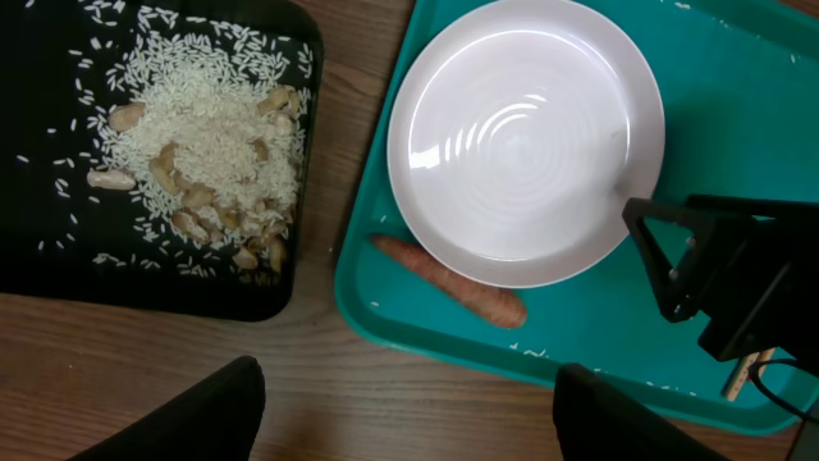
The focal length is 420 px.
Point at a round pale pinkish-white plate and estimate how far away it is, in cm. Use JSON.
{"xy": [527, 141], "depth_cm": 28.5}
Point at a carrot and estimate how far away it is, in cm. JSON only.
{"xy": [493, 301], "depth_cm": 28.7}
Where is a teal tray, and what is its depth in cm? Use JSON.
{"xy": [730, 49], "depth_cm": 28.8}
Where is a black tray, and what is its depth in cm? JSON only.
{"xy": [46, 30], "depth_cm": 24.5}
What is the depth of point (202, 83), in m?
0.26
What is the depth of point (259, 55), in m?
0.26
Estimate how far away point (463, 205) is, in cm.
29.0
